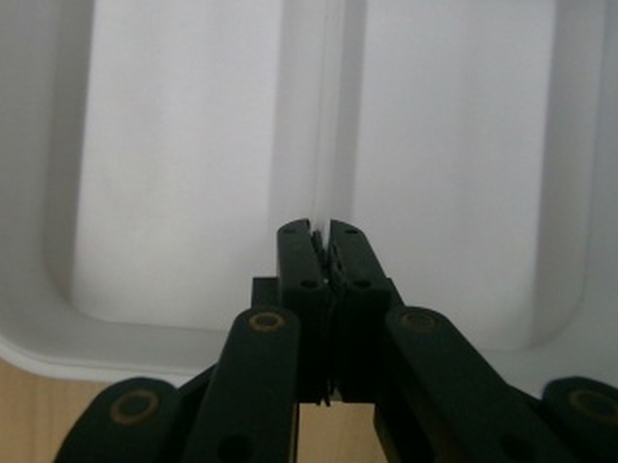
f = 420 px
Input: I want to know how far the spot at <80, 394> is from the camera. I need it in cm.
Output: ~25.1cm.
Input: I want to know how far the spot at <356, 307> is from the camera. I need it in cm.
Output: ~7.9cm.
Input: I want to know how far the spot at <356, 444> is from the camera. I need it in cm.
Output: ~25.7cm.
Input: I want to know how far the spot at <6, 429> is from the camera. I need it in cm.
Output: ~25.1cm.
